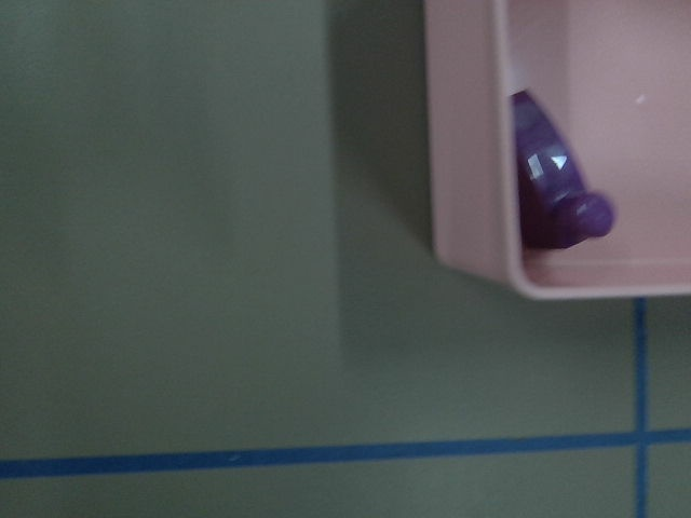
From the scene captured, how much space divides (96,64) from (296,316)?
0.174m

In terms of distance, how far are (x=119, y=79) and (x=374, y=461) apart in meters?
0.260

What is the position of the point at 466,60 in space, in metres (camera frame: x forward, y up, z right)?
(0.260, 0.104, 0.063)

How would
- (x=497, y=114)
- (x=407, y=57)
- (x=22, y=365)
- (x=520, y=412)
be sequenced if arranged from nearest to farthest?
(x=497, y=114) < (x=22, y=365) < (x=407, y=57) < (x=520, y=412)

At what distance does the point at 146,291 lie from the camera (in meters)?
0.273

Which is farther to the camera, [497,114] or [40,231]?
[40,231]

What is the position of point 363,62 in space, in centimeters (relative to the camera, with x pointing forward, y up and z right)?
(29.6, 11.8, 1.0)

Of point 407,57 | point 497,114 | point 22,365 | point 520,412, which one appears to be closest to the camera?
point 497,114

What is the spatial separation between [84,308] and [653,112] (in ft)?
1.227

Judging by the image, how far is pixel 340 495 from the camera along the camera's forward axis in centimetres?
29.8

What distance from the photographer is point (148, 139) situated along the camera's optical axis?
0.272 metres

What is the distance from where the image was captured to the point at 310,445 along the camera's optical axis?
11.55 inches

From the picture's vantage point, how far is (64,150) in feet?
0.865

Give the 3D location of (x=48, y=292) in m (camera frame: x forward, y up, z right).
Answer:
(0.263, -0.016, -0.156)

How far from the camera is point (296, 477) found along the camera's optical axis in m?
0.292

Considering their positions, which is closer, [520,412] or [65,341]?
[65,341]

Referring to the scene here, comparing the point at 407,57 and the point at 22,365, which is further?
the point at 407,57

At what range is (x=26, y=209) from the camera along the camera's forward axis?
0.260 meters

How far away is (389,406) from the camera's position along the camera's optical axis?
303mm

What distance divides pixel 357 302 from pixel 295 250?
4.8cm

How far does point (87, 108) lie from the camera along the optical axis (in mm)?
266

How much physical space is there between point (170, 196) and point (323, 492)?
7.54 inches

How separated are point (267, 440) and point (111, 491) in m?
0.086
